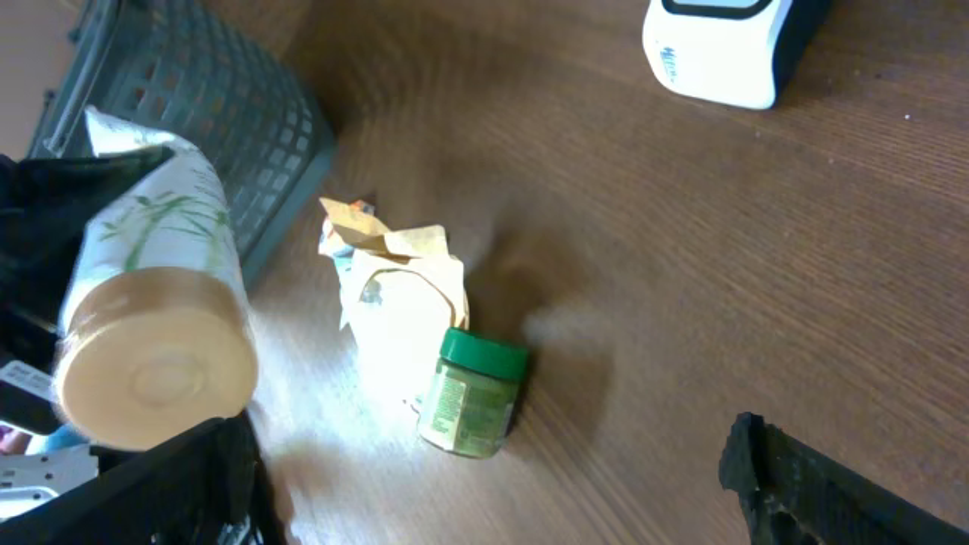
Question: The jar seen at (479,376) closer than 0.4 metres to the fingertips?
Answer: yes

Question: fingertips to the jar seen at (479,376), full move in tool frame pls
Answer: left 0.002 metres / down 0.141 metres / forward 0.215 metres

